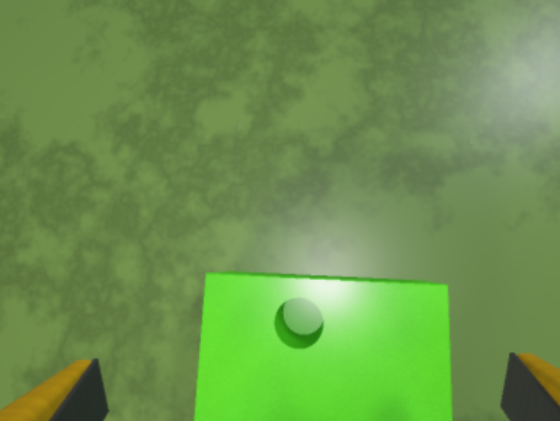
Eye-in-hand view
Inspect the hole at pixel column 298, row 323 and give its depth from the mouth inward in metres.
Approx. 0.028 m
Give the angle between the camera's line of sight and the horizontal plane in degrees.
Approx. 79°
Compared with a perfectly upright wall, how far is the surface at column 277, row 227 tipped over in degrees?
Approx. 90°
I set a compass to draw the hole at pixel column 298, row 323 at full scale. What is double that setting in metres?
Approx. 0.019 m
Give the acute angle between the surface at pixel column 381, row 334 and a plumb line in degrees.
Approx. 90°
